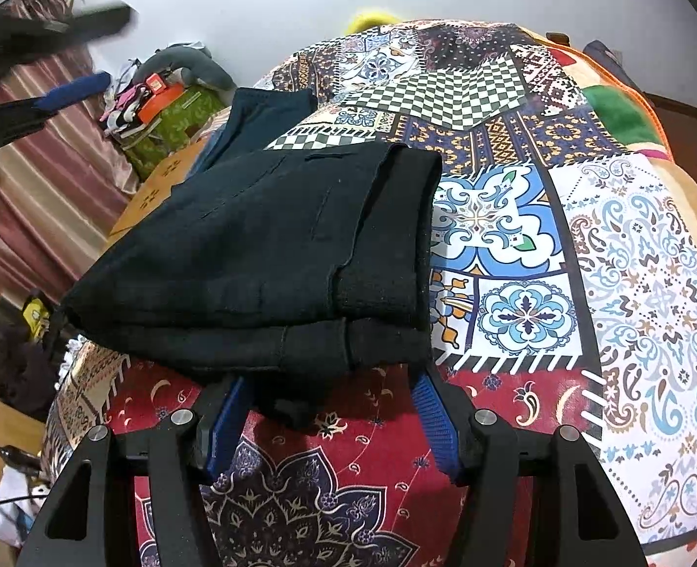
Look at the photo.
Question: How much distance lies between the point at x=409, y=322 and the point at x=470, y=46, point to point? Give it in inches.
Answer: 23.7 in

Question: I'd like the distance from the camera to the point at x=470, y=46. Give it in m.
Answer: 0.411 m

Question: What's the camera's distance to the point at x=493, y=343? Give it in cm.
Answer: 14.5 cm

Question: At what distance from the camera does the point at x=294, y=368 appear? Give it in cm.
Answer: 9.4 cm

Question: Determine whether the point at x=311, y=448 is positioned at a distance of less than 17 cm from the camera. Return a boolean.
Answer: True

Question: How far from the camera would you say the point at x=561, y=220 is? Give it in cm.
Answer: 17.1 cm

